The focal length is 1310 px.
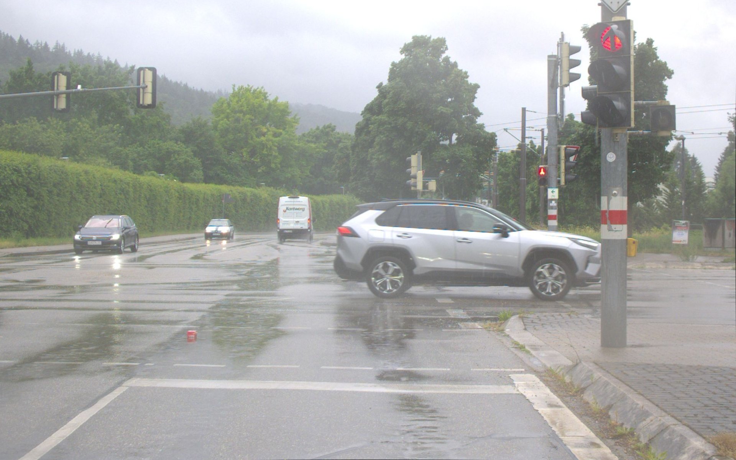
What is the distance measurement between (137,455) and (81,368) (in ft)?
14.3

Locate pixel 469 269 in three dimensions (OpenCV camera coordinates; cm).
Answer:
(172, 73, 2186)

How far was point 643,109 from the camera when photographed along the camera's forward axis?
2016 inches

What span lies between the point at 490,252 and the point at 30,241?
34.1 metres

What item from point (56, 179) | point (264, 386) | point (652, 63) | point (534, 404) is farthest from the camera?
point (56, 179)

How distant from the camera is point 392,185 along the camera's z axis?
7010 cm

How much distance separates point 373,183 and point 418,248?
158ft

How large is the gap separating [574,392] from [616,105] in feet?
140

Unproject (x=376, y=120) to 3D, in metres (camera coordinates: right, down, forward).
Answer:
(0.60, -5.61, 70.56)

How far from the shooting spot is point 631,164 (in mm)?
51795

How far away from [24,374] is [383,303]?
10215 millimetres

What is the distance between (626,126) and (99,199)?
99.5 ft

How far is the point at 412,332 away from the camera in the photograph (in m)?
21.9

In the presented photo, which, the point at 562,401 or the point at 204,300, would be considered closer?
the point at 562,401

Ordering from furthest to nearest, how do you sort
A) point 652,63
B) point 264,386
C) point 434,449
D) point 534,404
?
point 652,63 > point 264,386 > point 534,404 > point 434,449

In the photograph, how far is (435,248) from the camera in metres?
21.9

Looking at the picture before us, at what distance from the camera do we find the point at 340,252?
22.1m

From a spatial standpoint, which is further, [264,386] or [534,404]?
[264,386]

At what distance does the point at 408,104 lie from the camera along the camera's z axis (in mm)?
59717

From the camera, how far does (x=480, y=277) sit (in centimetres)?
2186

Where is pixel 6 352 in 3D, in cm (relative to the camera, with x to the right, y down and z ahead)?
(-384, 135, 1406)

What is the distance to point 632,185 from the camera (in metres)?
51.8

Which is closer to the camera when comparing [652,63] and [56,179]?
[652,63]
